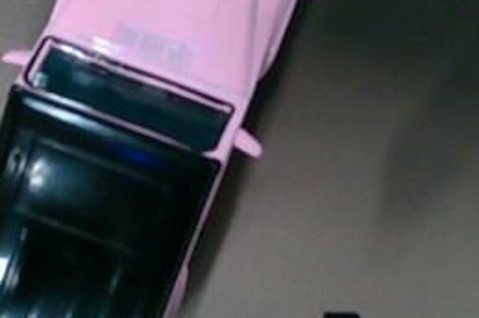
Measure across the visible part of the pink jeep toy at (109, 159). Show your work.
Actual span ≈ 4.4 cm
Opposite edges: (4, 117), (209, 199)
Apparent span = √((209 − 4)² + (199 − 117)²) = 221 px
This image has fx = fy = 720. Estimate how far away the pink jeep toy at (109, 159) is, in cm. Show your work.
Depth = focal length × actual span / apparent span = 720 × 4.4 / 221 = 14.3 cm
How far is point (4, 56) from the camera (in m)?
0.18
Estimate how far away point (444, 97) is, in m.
0.18
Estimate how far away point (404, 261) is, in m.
0.18
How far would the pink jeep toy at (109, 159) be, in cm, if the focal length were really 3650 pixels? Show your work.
Depth = focal length × actual span / apparent span = 3650 × 4.4 / 221 = 72.7 cm
